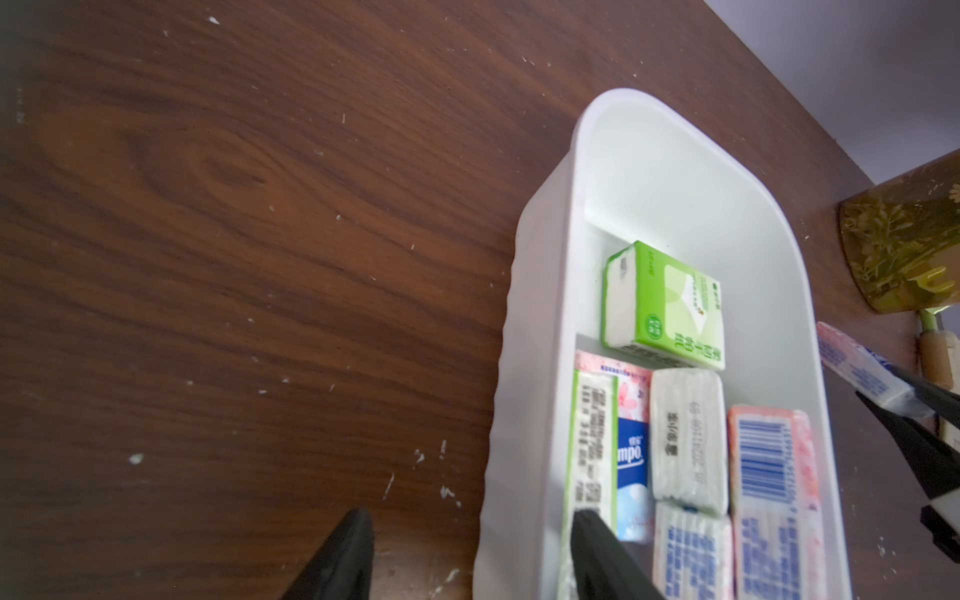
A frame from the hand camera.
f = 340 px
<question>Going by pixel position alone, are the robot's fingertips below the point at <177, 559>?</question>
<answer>Nope.</answer>
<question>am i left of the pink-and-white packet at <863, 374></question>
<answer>Yep</answer>
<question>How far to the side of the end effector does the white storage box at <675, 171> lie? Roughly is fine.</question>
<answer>Approximately 10 centimetres right.</answer>
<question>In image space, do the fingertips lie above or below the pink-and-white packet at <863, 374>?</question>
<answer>In the picture, the fingertips are below the pink-and-white packet at <863, 374>.</answer>
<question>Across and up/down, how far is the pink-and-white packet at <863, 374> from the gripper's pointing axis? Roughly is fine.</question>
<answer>Go 29 centimetres right and 6 centimetres down.</answer>
